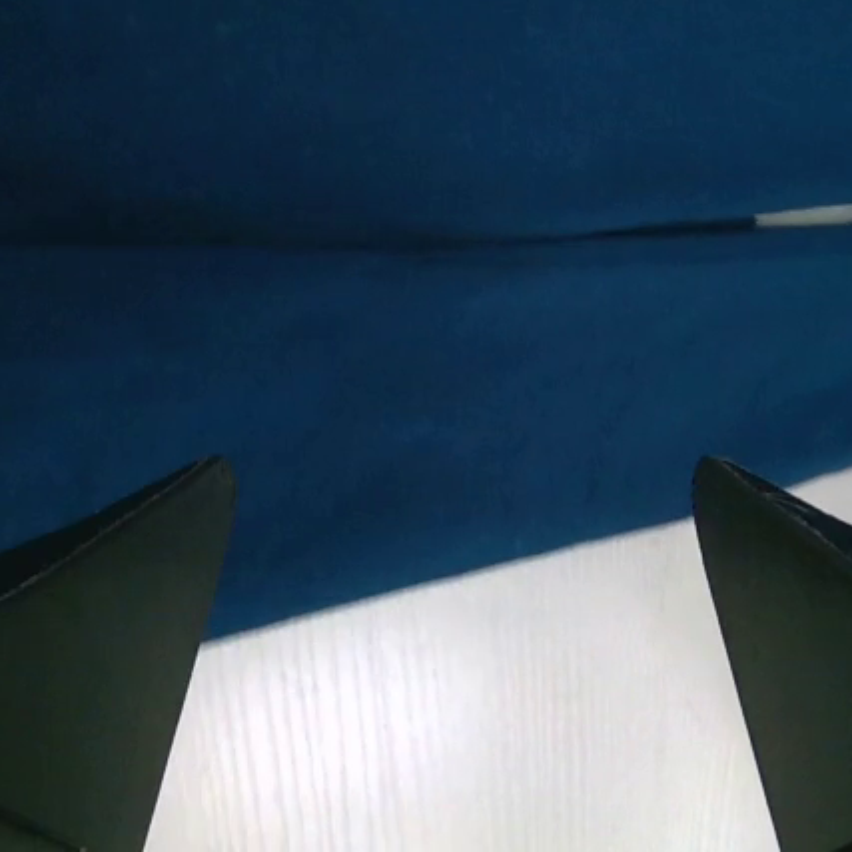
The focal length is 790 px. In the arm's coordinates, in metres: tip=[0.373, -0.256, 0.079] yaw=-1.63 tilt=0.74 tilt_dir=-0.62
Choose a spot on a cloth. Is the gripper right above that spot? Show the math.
Cloth: pixel (424, 254)
Where the gripper would land: (363, 397)
Offset right in the image ~ 0.016 m
Offset up in the image ~ 0.036 m
Image right, in the arm's axes = (cos(yaw), sin(yaw)) = (cos(-1.63), sin(-1.63)) = (-0.059, -0.998)
Image up, in the arm's axes = (-sin(yaw), cos(yaw)) = (0.998, -0.059)
Move = offset right * image right + offset up * image up = 0.016 * (-0.059, -0.998) + 0.036 * (0.998, -0.059) = (0.035, -0.018) m
Target = tip + move = (0.373, -0.256) + (0.035, -0.018) = (0.408, -0.274) m
Length of the move = sqrt(0.035**2 + (-0.018)**2) = 0.039 m
Lined up (within 0.02 m)? 0.039 >= 0.02, so no
